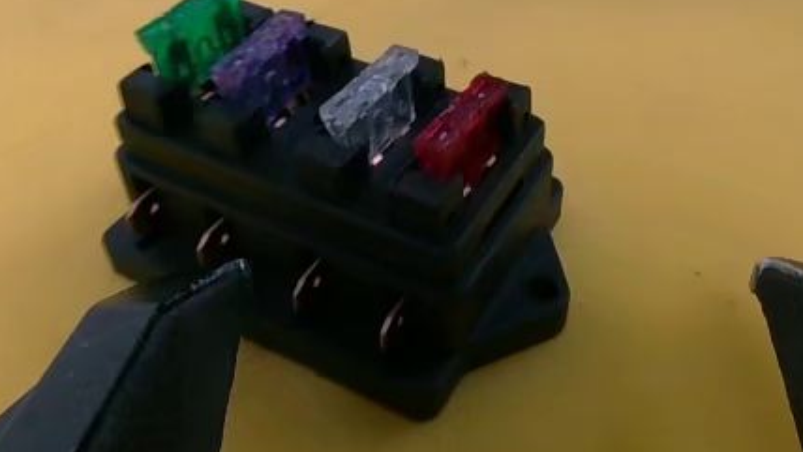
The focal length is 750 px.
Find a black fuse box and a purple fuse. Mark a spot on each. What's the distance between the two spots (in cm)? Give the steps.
Black fuse box: at (402, 278), depth ≈ 10.3 cm
Purple fuse: at (265, 75), depth ≈ 11.4 cm
Offset across the image ≈ 3.7 cm
Depth offset = 11.4 - 10.3 = 1.1 cm
Distance = sqrt(offset across the image^2 + depth offset^2) = sqrt(3.7^2 + 1.1^2) = 3.9 cm
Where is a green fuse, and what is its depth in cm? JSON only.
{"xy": [201, 29], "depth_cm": 11.9}
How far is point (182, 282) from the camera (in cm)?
8.9
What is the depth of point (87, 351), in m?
0.069
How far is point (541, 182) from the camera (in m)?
0.118
